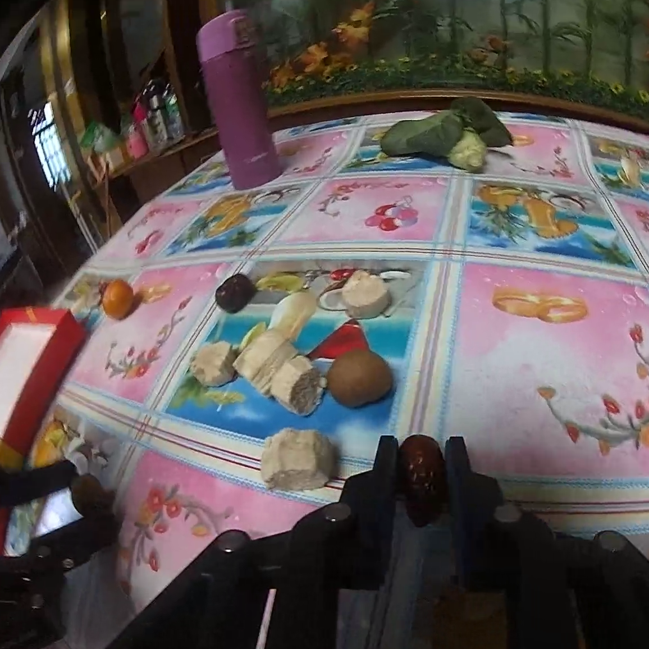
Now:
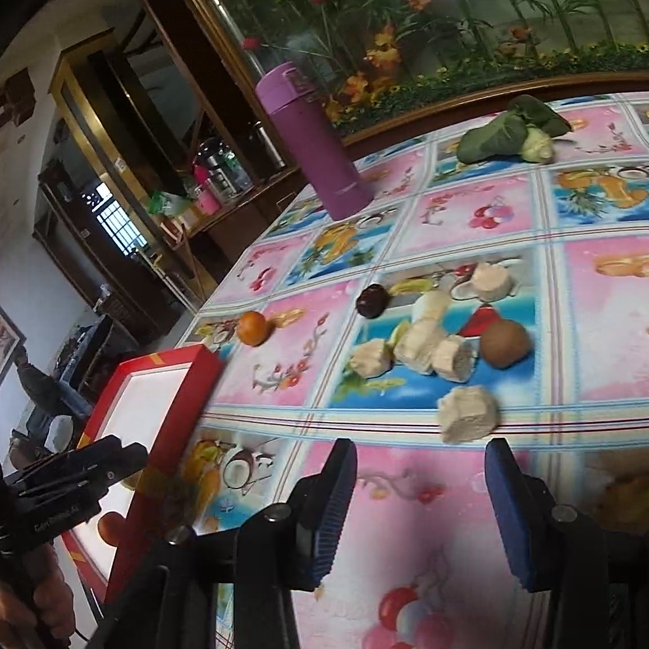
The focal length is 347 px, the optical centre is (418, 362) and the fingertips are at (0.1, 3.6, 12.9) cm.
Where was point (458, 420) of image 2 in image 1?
[281, 473]
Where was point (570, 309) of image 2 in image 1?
[451, 345]
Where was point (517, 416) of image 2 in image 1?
[358, 471]
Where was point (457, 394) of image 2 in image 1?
[285, 439]
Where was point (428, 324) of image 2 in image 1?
[276, 338]
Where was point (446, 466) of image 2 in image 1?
[269, 513]
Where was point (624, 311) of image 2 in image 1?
[515, 361]
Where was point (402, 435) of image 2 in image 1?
[230, 466]
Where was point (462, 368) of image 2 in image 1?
[305, 398]
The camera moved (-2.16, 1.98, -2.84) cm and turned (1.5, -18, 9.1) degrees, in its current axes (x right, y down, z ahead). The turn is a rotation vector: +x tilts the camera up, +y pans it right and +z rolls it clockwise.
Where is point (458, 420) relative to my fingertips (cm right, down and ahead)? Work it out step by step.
Match in image 1: (281, 473)
Lens distortion: too large to triangulate
Depth by eye ≈ 14.2 cm
Right of the camera = (x − centre x) × depth / focal length = (458 − 418) × 14.2 / 347 = 1.6 cm
Down from the camera = (y − centre y) × depth / focal length = (420 − 362) × 14.2 / 347 = 2.4 cm
From the fingertips = (right, down, depth) − fingertips = (1.6, 2.4, 14.2) − (0.1, 3.6, 12.9) = (1.5, -1.2, 1.3) cm
If I closed now, would that point be between the fingertips? no
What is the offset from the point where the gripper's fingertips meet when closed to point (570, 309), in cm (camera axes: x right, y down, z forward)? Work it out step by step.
Match in image 1: (451, 345)
Lens distortion: too large to triangulate
Depth by eye ≈ 17.9 cm
Right of the camera ≈ 8.5 cm
Down from the camera ≈ -3.0 cm
From the fingertips = (right, down, depth) − fingertips = (8.5, -3.0, 17.9) − (0.1, 3.6, 12.9) = (8.4, -6.6, 5.0) cm
If I closed now, would that point be between the fingertips? no
